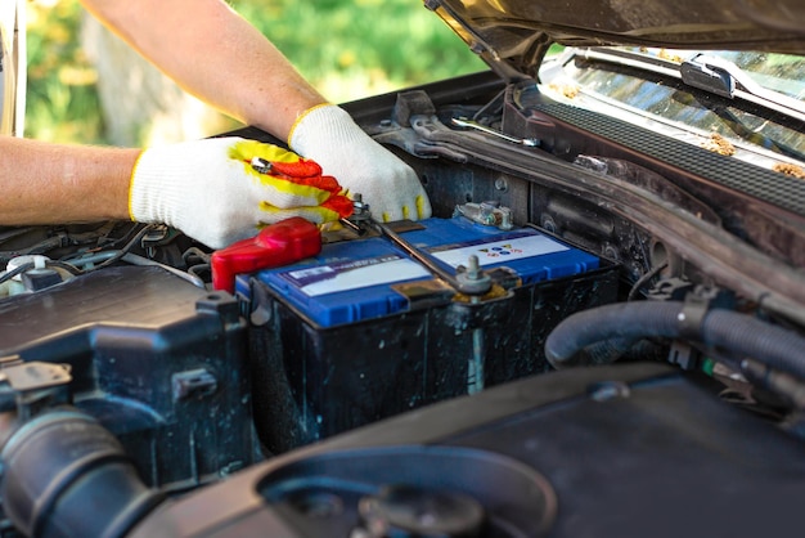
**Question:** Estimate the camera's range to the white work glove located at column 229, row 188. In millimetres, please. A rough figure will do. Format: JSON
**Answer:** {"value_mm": 1127}

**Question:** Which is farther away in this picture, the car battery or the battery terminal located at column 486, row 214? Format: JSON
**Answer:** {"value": "battery terminal"}

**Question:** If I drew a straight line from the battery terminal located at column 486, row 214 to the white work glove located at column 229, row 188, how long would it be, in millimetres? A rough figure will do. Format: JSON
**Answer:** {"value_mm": 205}

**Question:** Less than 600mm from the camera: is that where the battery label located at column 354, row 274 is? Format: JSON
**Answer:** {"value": false}

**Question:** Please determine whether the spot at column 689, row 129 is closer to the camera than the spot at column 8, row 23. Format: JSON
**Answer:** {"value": true}

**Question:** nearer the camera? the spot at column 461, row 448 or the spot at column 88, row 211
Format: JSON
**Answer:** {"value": "spot at column 461, row 448"}

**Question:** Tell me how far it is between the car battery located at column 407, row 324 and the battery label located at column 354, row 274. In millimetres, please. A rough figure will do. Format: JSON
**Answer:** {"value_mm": 64}

